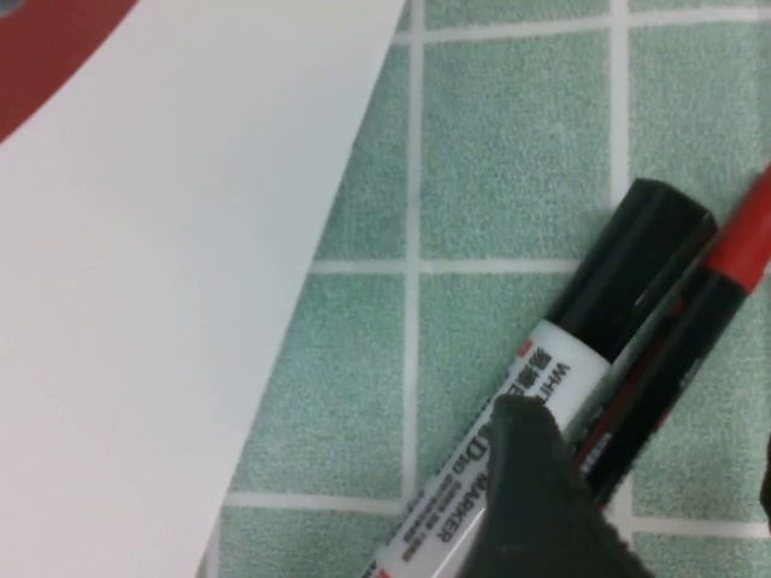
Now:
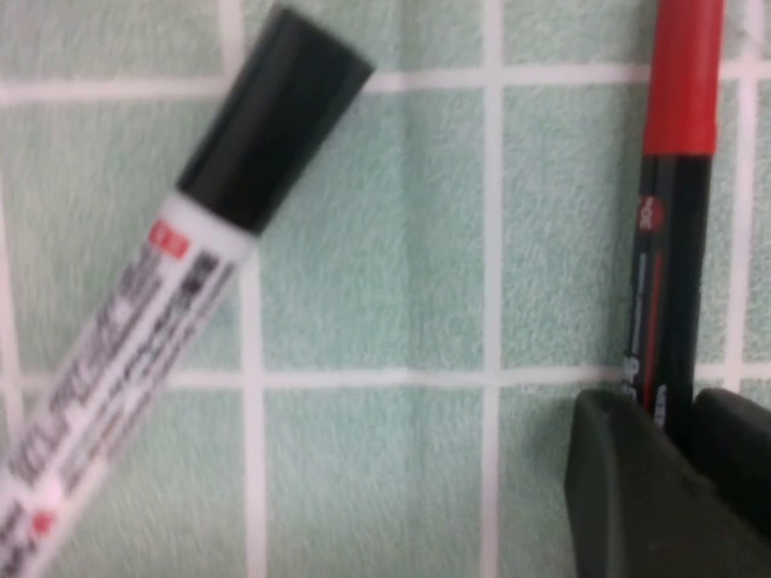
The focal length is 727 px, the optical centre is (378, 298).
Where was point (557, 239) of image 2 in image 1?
out of view
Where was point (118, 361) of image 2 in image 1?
hidden
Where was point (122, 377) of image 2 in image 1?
hidden
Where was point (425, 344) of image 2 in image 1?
out of view
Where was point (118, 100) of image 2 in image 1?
[520, 273]
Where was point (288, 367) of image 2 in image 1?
[657, 508]
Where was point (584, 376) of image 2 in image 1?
out of view
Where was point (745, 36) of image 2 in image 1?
out of view
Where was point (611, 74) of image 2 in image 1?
out of view
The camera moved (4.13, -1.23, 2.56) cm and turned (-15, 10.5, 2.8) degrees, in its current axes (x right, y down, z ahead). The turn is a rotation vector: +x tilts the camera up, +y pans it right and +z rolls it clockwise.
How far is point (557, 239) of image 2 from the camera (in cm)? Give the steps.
Same point in image 1: out of view, so can't triangulate
Depth by eye ≈ 11.7 cm
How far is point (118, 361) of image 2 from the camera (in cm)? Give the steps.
Same point in image 1: hidden, so can't triangulate
Depth by eye ≈ 10.9 cm
